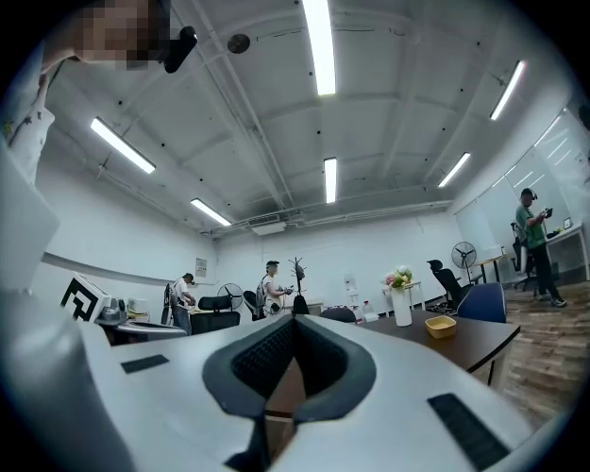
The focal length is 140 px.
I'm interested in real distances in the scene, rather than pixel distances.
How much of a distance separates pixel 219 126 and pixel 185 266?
327.2 centimetres

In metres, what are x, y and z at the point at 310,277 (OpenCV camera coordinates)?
(0.394, 1.074, 3.609)

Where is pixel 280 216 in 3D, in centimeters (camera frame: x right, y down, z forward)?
(-38.9, -53.1, 389.1)

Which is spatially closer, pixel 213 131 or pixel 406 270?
pixel 406 270

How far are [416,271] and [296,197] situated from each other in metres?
3.81

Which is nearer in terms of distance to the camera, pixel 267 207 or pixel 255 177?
pixel 255 177

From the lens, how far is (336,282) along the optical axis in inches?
133.75

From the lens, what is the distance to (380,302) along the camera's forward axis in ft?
9.59

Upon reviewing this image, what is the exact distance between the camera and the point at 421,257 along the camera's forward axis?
3059 mm

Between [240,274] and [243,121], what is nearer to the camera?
[243,121]

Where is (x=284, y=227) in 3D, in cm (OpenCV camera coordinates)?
(-28.5, -24.5, 390.1)

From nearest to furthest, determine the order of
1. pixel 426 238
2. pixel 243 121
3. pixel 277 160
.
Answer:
pixel 243 121
pixel 277 160
pixel 426 238

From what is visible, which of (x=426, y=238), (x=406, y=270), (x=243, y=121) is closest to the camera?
(x=406, y=270)

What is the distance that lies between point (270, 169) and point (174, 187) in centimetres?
211.6

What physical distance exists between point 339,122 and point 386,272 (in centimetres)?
349.1

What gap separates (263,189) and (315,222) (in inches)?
61.23

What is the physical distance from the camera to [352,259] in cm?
352.6

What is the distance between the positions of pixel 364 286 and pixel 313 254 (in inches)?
61.40

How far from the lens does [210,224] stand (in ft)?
12.71

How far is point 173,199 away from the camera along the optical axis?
272.8 centimetres

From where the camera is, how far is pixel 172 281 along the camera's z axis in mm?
2647

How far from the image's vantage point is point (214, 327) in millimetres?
1147

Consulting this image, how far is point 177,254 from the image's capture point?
116.18 inches
